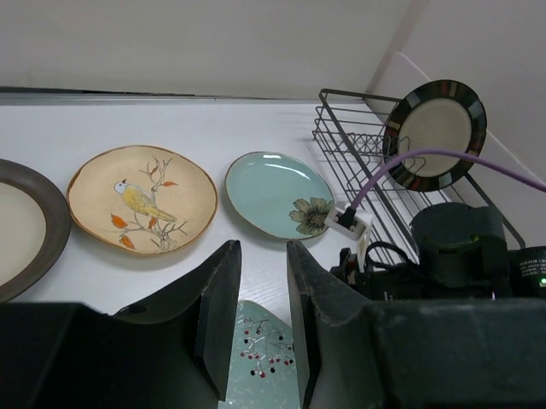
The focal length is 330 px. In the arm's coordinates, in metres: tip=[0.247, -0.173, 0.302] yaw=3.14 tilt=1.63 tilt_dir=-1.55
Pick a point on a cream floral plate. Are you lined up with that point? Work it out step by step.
Cream floral plate: at (141, 198)
Going straight down, the gripper lands at: (184, 399)
Error right in the picture ≈ -0.106 m
Error up in the picture ≈ 0.250 m
Picture right, in the arm's axes = (cos(yaw), sin(yaw)) = (cos(3.14), sin(3.14)) = (-1.000, 0.002)
Picture up, in the arm's axes = (-sin(yaw), cos(yaw)) = (-0.002, -1.000)
Move = error right × picture right + error up × picture up = -0.106 × (-1.000, 0.002) + 0.250 × (-0.002, -1.000) = (0.105, -0.250) m
Target = tip + move = (0.247, -0.173) + (0.105, -0.250) = (0.352, -0.423) m
Distance to move = √(0.105² + (-0.250)²) = 0.271 m
Lined up (within 0.02 m)? 0.271 ≥ 0.02, so no
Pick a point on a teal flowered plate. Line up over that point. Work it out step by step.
Teal flowered plate: at (281, 196)
Going straight down, the gripper lands at: (184, 399)
Error right in the picture ≈ 0.111 m
Error up in the picture ≈ 0.323 m
Picture right, in the arm's axes = (cos(yaw), sin(yaw)) = (cos(3.14), sin(3.14)) = (-1.000, 0.002)
Picture up, in the arm's axes = (-sin(yaw), cos(yaw)) = (-0.002, -1.000)
Move = error right × picture right + error up × picture up = 0.111 × (-1.000, 0.002) + 0.323 × (-0.002, -1.000) = (-0.112, -0.323) m
Target = tip + move = (0.247, -0.173) + (-0.112, -0.323) = (0.135, -0.496) m
Distance to move = √((-0.112)² + (-0.323)²) = 0.342 m
Already lined up (within 0.02 m)? 0.342 ≥ 0.02, so no
